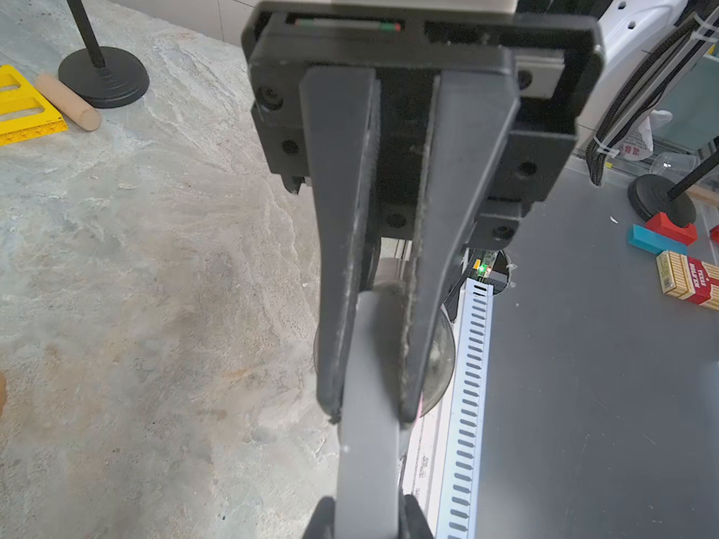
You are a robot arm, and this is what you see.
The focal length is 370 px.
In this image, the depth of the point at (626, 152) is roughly 61.2 cm.
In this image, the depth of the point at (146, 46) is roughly 62.3 cm.
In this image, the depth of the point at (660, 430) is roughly 43.7 cm.
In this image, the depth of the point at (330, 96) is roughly 9.7 cm.
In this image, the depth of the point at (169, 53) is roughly 62.3 cm.
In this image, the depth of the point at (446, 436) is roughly 38.6 cm.
